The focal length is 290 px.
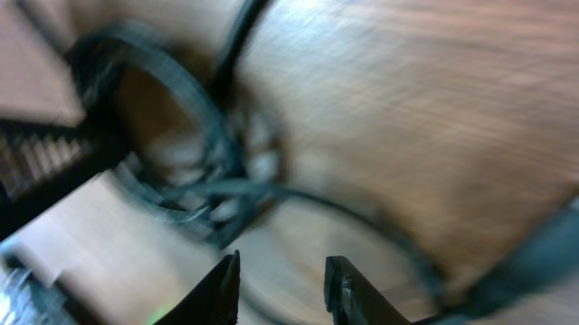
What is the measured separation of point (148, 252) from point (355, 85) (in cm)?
19.6

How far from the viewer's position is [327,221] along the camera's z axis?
4.45 inches

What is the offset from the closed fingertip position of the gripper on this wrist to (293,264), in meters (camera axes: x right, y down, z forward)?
(0.003, 0.011, 0.037)

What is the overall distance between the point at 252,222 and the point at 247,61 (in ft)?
0.233

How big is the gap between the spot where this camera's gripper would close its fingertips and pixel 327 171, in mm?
36

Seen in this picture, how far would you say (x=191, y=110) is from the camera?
0.132m

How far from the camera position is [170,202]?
0.166m

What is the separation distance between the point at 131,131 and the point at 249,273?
10.3 centimetres

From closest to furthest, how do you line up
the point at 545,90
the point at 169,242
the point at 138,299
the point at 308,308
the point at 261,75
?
the point at 545,90 < the point at 261,75 < the point at 308,308 < the point at 169,242 < the point at 138,299

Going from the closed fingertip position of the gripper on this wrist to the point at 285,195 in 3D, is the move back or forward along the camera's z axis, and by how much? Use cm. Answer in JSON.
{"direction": "forward", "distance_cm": 2.5}

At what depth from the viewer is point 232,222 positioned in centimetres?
14.0

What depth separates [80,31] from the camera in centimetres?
16.0

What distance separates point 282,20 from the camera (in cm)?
9.4

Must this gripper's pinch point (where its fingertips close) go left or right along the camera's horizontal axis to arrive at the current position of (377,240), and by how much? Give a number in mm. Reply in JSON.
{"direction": "right", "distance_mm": 32}

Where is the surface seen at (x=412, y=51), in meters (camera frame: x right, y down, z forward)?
(0.033, -0.029, 0.077)

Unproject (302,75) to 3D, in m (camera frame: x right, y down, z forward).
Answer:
(0.005, -0.029, 0.097)

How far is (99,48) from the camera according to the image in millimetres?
135

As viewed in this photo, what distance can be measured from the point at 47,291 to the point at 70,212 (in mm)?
202

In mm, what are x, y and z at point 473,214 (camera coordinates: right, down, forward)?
(53, 15, 83)

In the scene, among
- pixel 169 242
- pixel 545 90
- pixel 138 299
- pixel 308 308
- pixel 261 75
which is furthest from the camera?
pixel 138 299

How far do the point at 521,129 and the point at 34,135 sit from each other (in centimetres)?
18.1

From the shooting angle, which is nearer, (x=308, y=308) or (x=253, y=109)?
(x=253, y=109)

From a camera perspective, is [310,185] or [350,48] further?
[310,185]

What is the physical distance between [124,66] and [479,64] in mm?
148

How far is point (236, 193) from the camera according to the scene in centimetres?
12.9

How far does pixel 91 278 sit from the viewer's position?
32.1 centimetres
